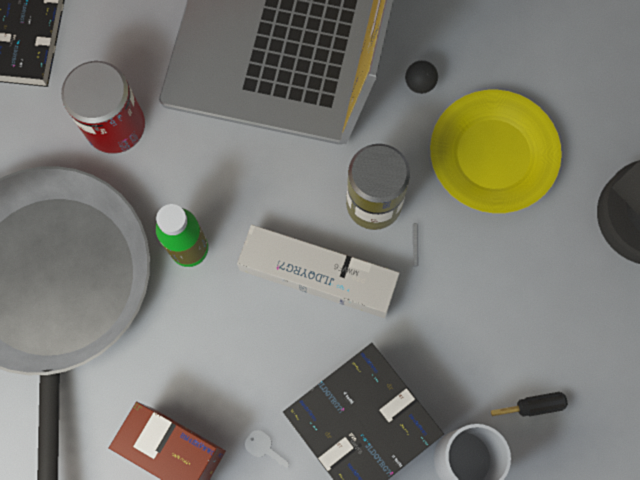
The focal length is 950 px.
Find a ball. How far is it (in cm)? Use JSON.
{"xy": [421, 77], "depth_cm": 112.9}
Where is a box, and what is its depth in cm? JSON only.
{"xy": [165, 446], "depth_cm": 97.2}
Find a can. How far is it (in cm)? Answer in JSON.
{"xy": [377, 186], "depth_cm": 100.9}
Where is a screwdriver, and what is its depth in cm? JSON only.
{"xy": [536, 405], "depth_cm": 105.2}
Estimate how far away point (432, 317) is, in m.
1.097
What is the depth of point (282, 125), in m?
1.143
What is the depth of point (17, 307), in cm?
110.0
